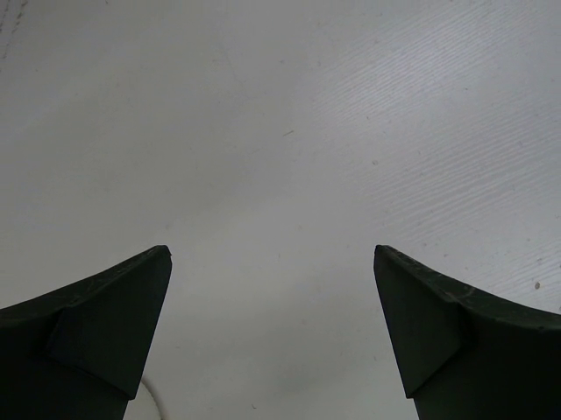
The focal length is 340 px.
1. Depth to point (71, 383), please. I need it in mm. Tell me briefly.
Point (71, 383) is at a depth of 82 mm.
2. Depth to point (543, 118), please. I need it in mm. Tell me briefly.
Point (543, 118) is at a depth of 277 mm.
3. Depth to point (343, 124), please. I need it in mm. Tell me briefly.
Point (343, 124) is at a depth of 305 mm.
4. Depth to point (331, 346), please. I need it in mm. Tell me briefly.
Point (331, 346) is at a depth of 325 mm.
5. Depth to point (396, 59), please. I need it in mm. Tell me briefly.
Point (396, 59) is at a depth of 292 mm.
